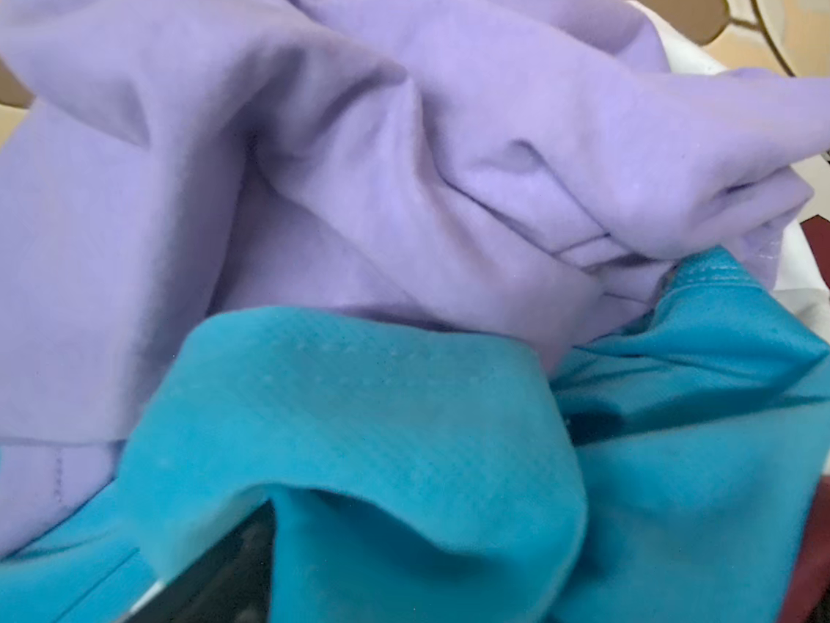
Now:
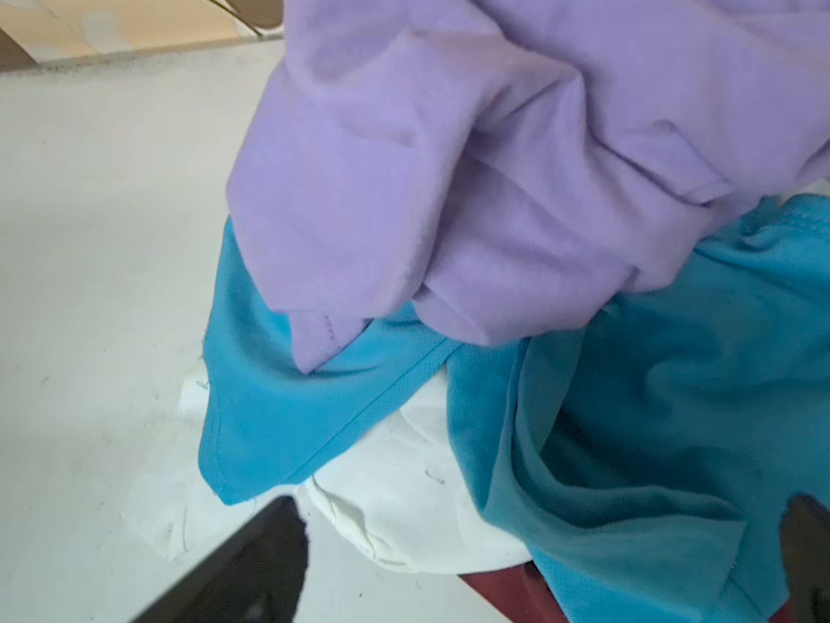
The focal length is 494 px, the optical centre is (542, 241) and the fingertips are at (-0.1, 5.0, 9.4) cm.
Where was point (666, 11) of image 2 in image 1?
[525, 34]
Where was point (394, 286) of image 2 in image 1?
[120, 370]
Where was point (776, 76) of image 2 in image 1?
[655, 104]
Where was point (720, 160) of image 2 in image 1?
[595, 200]
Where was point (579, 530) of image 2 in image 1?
out of view
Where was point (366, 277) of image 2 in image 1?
[87, 363]
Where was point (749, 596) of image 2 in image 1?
out of view
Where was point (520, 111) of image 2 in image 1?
[332, 118]
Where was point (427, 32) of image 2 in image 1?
out of view
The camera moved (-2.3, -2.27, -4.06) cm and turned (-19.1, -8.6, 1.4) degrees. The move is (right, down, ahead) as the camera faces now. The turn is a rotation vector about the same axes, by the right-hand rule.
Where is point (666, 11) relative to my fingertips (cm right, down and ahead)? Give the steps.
Same point in image 1: (525, 34)
Lens distortion: small
With the camera's turn undone = (525, 34) rotated by (19.1, 8.6, -1.4) degrees = (596, -204)
Disparity in y = -204 − 11 = -215 px
Pixels from centre = -204 − 241 = -445 px
Depth = (focal length × move down − pixels from centre × move ahead) ÷ disparity = (494 × (-2.27) − (-445) × (-4.06)) ÷ (-215) = (-1121.38 − 1806.7) ÷ (-215) = -2928.08 ÷ (-215) = 13.6 cm
Right of the camera ≈ 3.4 cm
Down from the camera ≈ -5.9 cm
Offset = (right, down, depth) − fingertips = (3.4, -5.9, 13.6) − (-0.1, 5.0, 9.4) = (3.5, -10.9, 4.2) cm
Would the fingertips close on that exact spot? no
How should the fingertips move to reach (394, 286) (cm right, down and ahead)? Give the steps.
Same point in image 1: (120, 370)
Lens distortion: small
With the camera's turn undone = (120, 370) rotated by (19.1, 8.6, -1.4) degrees = (245, 206)
Disparity in x = 245 − 394 = -149 px
Pixels from centre = 245 − 542 = -297 px
Depth = (focal length × move right − pixels from centre × move ahead) ÷ disparity = (494 × (-2.3) − (-297) × (-4.06)) ÷ (-149) = (-1136.2 − 1205.82) ÷ (-149) = -2342.02 ÷ (-149) = 15.7 cm
Right of the camera = (x − centre x) × depth ÷ focal length = (394 − 542) × 15.7 ÷ 494 = -4.7 cm
Down from the camera = (y − centre y) × depth ÷ focal length = (286 − 241) × 15.7 ÷ 494 = 1.4 cm
Offset = (right, down, depth) − fingertips = (-4.7, 1.4, 15.7) − (-0.1, 5.0, 9.4) = (-4.6, -3.6, 6.3) cm
Would the fingertips close on that exact spot? no
